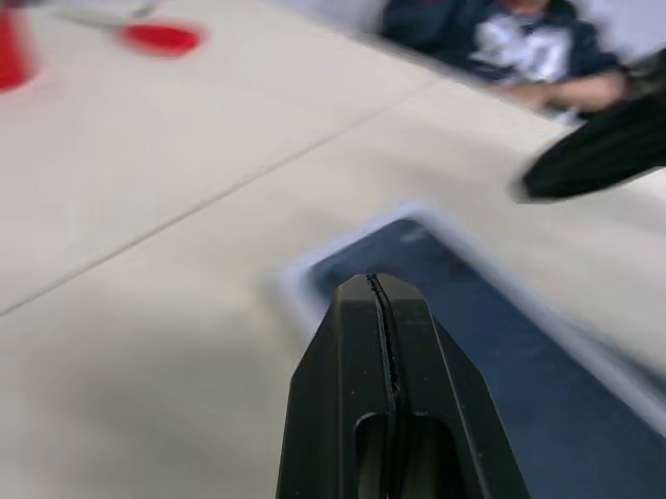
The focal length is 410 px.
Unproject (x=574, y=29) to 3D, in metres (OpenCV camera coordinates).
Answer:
(0.578, -0.531, 0.969)

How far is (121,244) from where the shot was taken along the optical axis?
9.05 inches

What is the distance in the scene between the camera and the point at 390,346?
6.6 centimetres

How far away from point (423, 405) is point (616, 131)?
190mm

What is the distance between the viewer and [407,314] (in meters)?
0.072

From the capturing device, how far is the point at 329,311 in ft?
0.250

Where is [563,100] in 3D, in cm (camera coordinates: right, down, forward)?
(53.0, -34.8, 93.5)

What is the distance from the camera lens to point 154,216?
0.253 metres

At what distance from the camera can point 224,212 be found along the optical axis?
0.267 meters

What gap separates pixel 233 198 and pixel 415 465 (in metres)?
0.244

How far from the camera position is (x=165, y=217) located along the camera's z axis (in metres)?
0.254

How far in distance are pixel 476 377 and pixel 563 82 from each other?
1.102m

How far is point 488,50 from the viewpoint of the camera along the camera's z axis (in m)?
0.977

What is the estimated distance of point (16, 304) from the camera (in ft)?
0.623

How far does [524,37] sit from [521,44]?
1.6 centimetres

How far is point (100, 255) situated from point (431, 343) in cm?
21.1

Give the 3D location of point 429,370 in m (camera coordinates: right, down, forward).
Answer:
(0.015, 0.018, 0.062)
